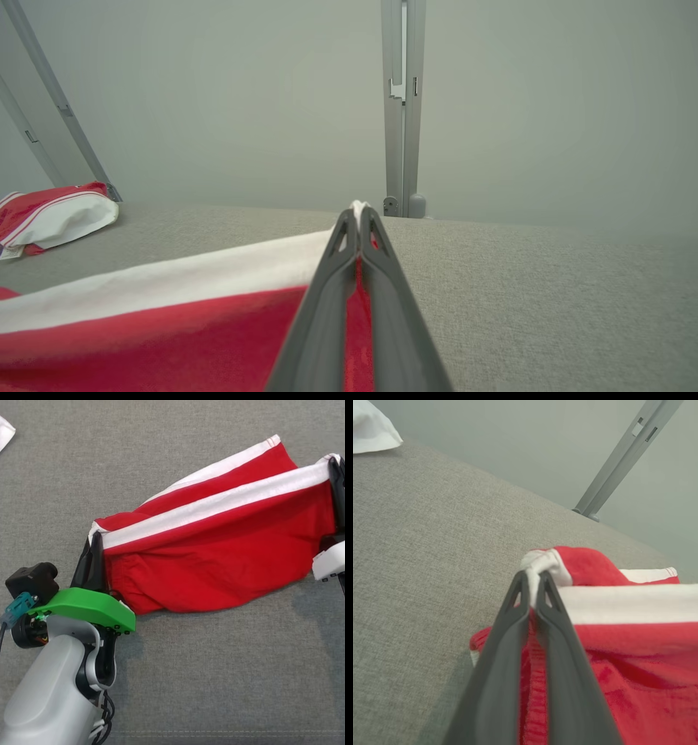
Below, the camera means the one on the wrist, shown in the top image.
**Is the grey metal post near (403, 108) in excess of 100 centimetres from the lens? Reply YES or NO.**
NO

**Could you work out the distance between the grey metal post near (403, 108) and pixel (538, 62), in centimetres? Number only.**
21.3

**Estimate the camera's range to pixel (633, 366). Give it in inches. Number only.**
6.3

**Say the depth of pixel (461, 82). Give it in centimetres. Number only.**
43.8

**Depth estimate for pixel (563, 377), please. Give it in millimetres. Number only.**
160

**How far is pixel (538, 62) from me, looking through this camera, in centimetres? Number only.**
39.8

